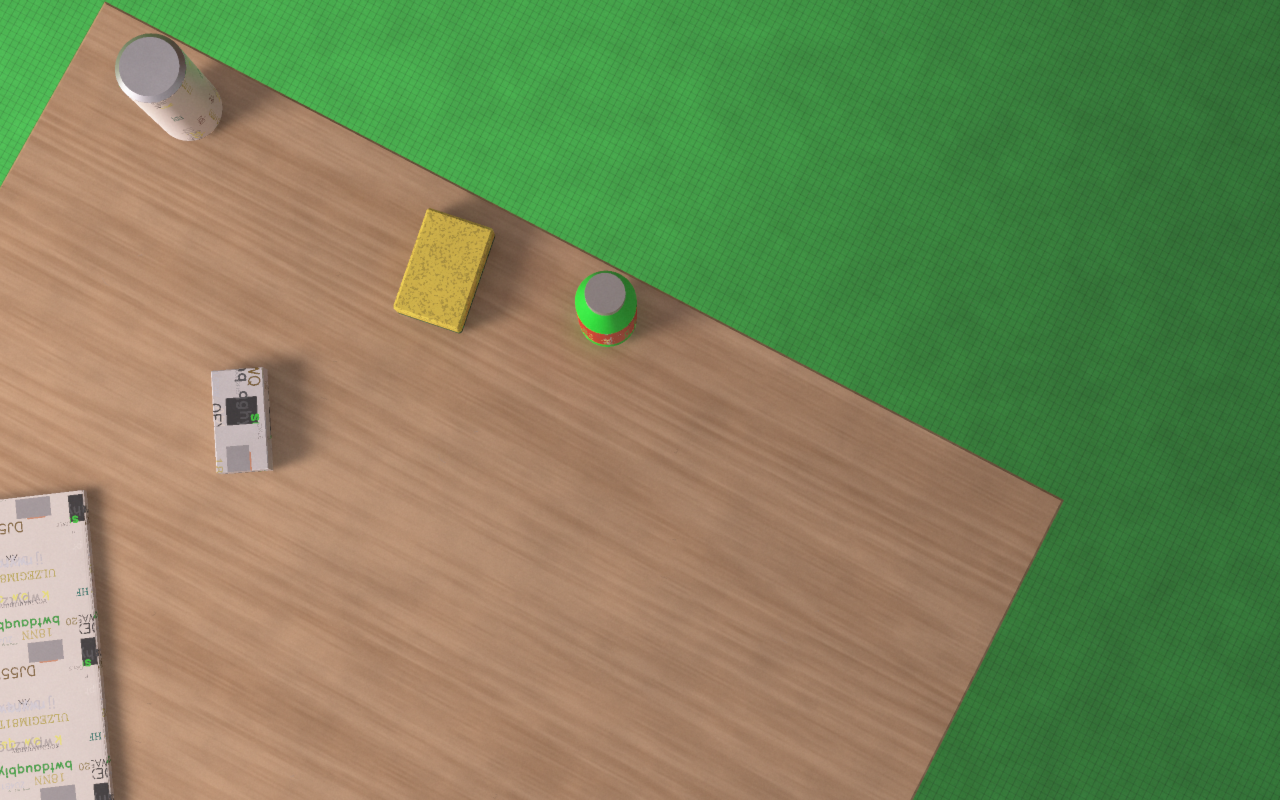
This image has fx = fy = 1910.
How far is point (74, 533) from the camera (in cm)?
151.1
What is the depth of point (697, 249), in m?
2.29
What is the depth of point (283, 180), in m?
1.55
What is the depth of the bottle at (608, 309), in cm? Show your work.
Actual span ≈ 4.5 cm
Edge pixels: (576, 309), (636, 309)
Span in pixels = 636 − 576 = 60 px
Distance = focal length × actual span ÷ span in pixels = 1910 × 4.5 ÷ 60 = 143.2 cm
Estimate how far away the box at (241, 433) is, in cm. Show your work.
Actual span ≈ 8.1 cm
Edge pixels: (238, 369), (244, 471)
Span in pixels = √((244 − 238)² + (471 − 369)²) = 102 px
Distance = focal length × actual span ÷ span in pixels = 1910 × 8.1 ÷ 102 = 151.7 cm
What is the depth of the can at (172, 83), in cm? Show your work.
Actual span ≈ 5.2 cm
Edge pixels: (145, 111), (193, 63)
Span in pixels = √((193 − 145)² + (111 − 63)²) = 68 px
Distance = focal length × actual span ÷ span in pixels = 1910 × 5.2 ÷ 68 = 146.1 cm
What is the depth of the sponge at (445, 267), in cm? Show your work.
Actual span ≈ 8.7 cm
Edge pixels: (426, 322), (462, 219)
Span in pixels = √((462 − 426)² + (322 − 219)²) = 109 px
Distance = focal length × actual span ÷ span in pixels = 1910 × 8.7 ÷ 109 = 152.4 cm
